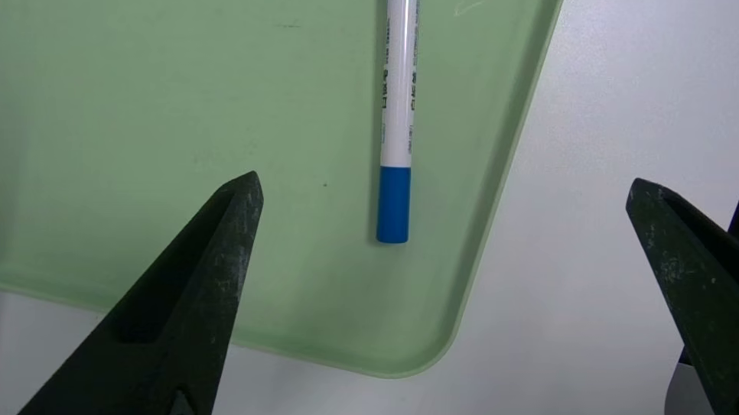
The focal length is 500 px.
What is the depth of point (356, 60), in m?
0.247
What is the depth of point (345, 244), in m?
0.260
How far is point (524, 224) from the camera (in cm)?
26.9
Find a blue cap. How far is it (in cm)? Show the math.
Position in the image: (395, 175)
Opposite edges: (392, 243), (395, 167)
Apparent span = √((395 - 392)² + (243 - 167)²) = 76 px
Physical span ≈ 3.8 cm
Distance = focal length · physical span / apparent span = 500 · 3.8 / 76 = 25.0 cm
